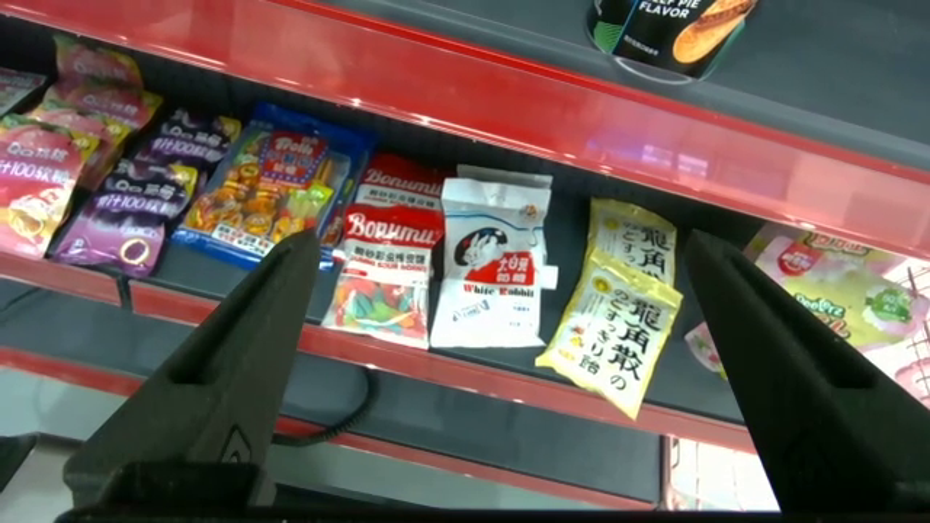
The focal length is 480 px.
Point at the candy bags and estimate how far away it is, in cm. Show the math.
Position in the image: (494, 269)
Endpoints: (443, 256), (546, 264)
Size in pixels = sqrt((546 - 443)^2 + (264 - 256)^2) = 103 px
Actual size: about 13.1 cm
Depth = focal length * actual size / size in pixels = 480 * 13.1 / 103 = 61.0 cm
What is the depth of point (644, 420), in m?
0.603
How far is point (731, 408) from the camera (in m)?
0.616
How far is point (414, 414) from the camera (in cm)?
91.3
